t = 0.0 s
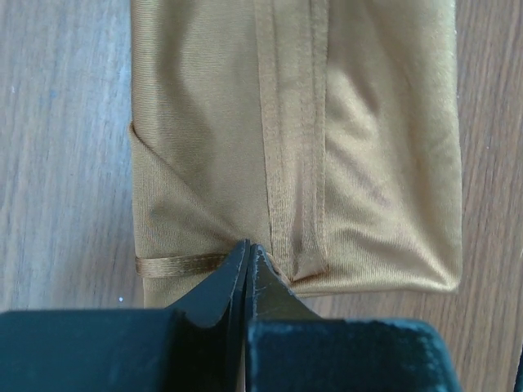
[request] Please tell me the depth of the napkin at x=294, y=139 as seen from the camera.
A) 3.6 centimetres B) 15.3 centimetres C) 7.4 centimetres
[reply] B
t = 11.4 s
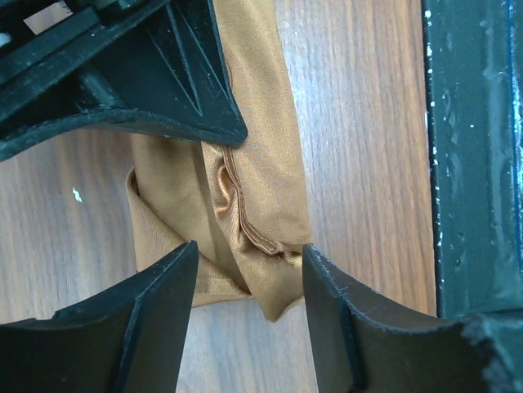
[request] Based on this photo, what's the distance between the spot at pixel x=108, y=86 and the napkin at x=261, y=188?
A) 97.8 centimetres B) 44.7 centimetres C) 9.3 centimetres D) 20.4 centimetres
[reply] C
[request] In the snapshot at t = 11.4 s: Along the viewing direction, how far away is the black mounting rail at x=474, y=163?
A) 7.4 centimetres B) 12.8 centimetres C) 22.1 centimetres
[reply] C
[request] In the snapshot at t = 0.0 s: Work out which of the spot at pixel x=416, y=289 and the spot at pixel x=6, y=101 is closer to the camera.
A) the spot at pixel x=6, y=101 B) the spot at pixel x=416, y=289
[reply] A
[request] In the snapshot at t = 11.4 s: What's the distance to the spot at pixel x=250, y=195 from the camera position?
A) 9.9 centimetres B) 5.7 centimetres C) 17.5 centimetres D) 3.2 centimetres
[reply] C
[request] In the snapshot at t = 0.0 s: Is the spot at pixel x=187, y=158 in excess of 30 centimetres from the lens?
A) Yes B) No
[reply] B
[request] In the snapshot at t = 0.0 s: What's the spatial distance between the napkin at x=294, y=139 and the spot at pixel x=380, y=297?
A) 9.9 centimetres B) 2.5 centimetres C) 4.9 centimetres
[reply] A
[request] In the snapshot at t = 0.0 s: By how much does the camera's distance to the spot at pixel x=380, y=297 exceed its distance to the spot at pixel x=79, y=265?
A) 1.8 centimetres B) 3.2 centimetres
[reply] B
